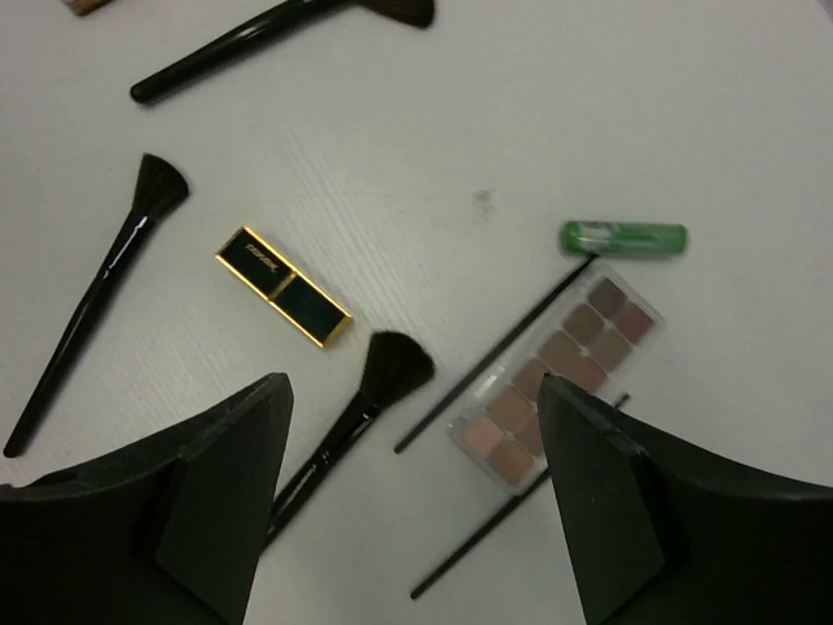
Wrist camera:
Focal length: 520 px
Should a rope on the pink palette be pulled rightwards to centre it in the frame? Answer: no
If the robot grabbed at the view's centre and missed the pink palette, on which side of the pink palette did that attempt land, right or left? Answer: left
